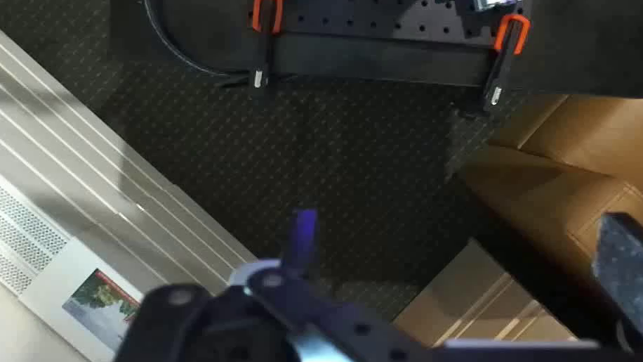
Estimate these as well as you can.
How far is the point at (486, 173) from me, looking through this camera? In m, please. 1.024 m
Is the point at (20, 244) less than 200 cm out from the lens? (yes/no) yes
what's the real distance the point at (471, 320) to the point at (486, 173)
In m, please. 0.291 m
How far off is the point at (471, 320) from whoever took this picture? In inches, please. 38.0 in
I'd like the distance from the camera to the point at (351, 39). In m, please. 0.553 m
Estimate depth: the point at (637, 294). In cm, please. 13.3 cm
